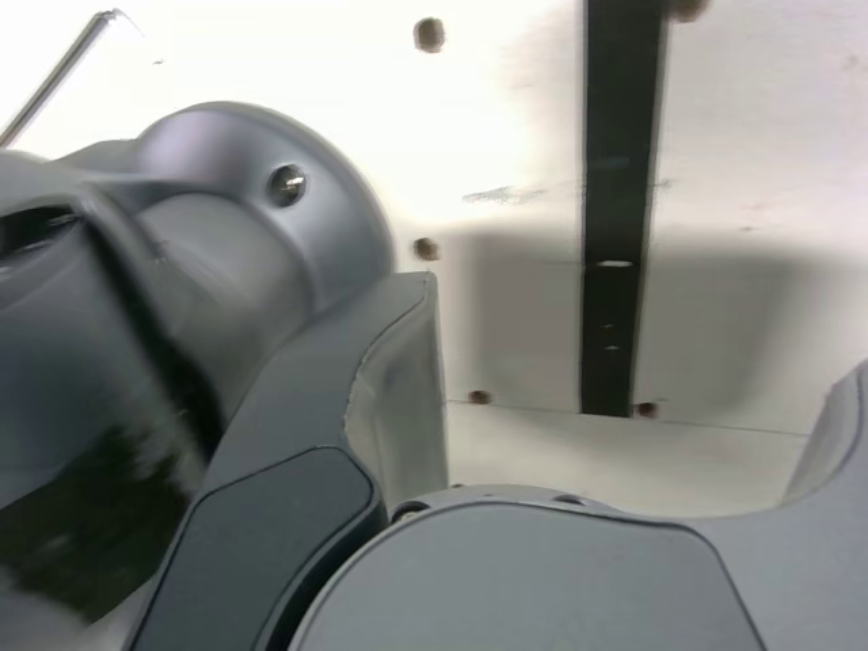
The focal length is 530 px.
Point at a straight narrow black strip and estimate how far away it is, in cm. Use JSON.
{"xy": [625, 30], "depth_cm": 13.1}
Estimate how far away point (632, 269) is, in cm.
16.9
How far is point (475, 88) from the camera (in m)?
0.15
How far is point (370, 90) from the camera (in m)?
0.16
